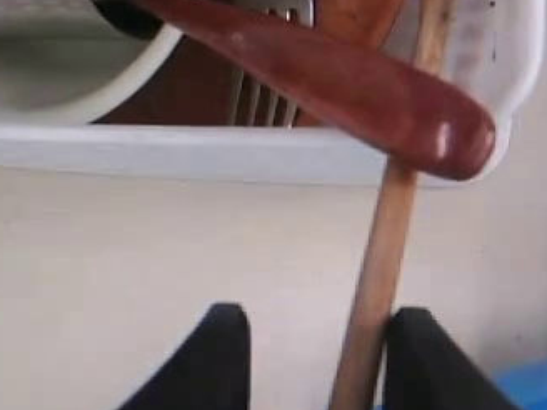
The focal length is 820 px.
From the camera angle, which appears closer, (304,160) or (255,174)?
(304,160)

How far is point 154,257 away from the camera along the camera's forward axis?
0.266 meters

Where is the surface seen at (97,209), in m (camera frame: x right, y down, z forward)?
(-0.058, 0.001, 0.276)

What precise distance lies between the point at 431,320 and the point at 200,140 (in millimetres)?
74

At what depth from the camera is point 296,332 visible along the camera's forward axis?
0.247m

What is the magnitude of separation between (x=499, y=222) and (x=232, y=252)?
0.082 metres

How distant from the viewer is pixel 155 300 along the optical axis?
0.264 meters

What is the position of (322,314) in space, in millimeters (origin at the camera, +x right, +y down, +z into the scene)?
(15, 32, 246)

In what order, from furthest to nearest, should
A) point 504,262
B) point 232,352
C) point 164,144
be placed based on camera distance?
point 504,262
point 164,144
point 232,352

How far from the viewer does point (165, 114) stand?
0.784ft

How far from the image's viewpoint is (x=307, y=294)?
24.8 centimetres

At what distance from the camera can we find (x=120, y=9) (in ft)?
0.686

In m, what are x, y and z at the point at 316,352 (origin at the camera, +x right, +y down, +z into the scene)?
(0.013, 0.043, 0.244)

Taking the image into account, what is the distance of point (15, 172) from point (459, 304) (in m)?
0.157

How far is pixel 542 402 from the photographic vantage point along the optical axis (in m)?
0.191

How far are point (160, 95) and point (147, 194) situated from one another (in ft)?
0.144

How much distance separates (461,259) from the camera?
9.27 inches

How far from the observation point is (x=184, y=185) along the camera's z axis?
0.267 meters

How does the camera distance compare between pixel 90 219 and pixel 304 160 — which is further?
pixel 90 219

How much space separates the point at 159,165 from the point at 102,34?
0.039m

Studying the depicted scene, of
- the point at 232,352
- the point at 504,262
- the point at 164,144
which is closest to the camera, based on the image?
the point at 232,352

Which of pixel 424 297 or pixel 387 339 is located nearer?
pixel 387 339

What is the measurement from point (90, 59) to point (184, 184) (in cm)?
5.4
